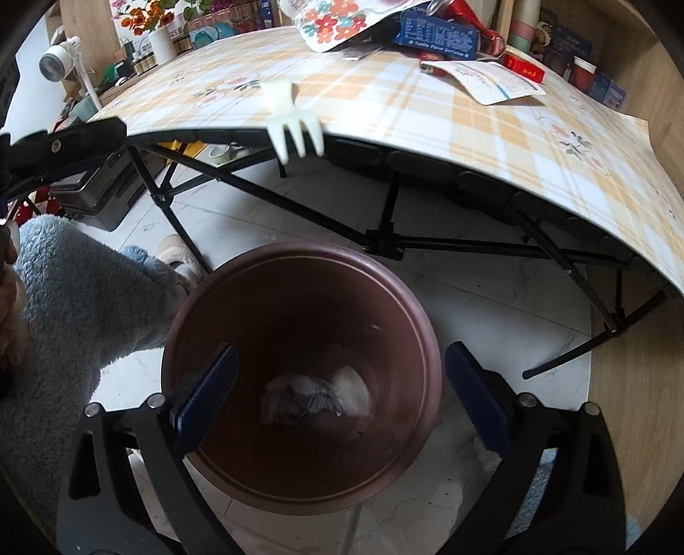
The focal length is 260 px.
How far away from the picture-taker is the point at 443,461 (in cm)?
41.7

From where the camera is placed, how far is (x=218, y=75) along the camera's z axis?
191mm

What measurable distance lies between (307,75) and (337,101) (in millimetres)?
65

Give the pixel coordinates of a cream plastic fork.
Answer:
(293,115)

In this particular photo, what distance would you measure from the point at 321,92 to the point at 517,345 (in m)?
0.648

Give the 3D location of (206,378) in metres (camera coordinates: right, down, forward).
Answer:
(-0.049, 0.038, 0.080)

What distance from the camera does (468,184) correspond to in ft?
0.330

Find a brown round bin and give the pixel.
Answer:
[410, 332]

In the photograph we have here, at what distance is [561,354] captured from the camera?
0.490 meters

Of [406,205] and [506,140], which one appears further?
[406,205]

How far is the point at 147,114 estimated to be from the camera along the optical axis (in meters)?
0.163

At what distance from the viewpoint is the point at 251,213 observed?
2.471ft

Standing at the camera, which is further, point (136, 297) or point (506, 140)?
point (136, 297)

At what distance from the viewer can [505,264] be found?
632 millimetres

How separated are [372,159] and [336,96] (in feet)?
0.197

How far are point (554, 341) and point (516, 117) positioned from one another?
2.134 ft

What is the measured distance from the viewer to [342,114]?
0.384ft

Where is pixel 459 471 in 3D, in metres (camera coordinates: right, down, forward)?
(0.251, 0.424, 0.404)

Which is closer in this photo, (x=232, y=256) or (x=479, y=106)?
(x=479, y=106)
